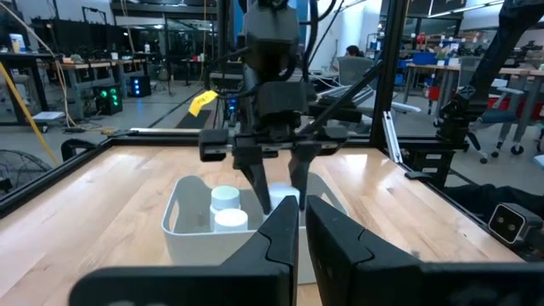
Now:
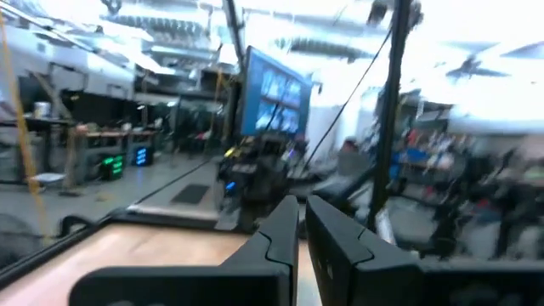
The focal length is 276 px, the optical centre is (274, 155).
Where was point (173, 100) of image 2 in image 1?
[159, 21]
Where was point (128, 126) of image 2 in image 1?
[116, 54]
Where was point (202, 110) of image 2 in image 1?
[193, 29]
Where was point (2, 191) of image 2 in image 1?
[9, 133]
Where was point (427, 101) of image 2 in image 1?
out of view
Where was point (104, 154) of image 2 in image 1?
[98, 87]
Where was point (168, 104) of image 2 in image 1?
[155, 26]
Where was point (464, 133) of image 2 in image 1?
[479, 28]
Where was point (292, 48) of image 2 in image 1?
out of view
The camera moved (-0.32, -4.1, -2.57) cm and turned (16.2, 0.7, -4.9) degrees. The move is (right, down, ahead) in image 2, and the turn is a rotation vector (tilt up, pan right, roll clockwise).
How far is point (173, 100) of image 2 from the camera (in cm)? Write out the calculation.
Match in image 1: (159, 21)
Lens distortion: small
Without the rotation = (159, 21) rotated by (-16.2, -0.7, 4.9) degrees = (173, 99)
Shift in y = 99 - 100 = -1 px, too small to triangulate
Depth by eye ≈ 479.0 cm
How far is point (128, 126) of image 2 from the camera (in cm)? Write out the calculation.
Match in image 1: (116, 54)
Lens distortion: small
Without the rotation = (116, 54) rotated by (-16.2, -0.7, 4.9) degrees = (127, 124)
Shift in y = 124 - 126 = -2 px, too small to triangulate
Depth by eye ≈ 424.6 cm
